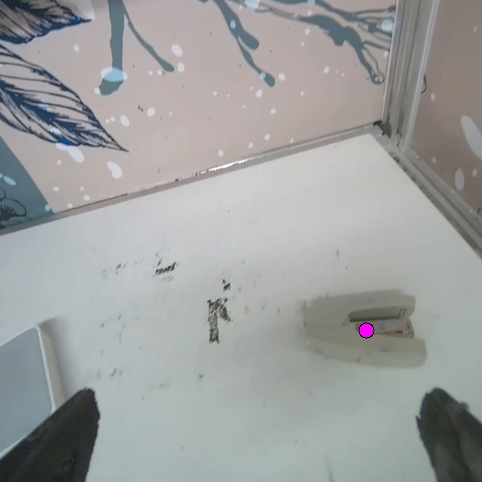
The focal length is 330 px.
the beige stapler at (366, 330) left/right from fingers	right by 9.4 centimetres
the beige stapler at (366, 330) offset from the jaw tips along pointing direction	15.0 centimetres
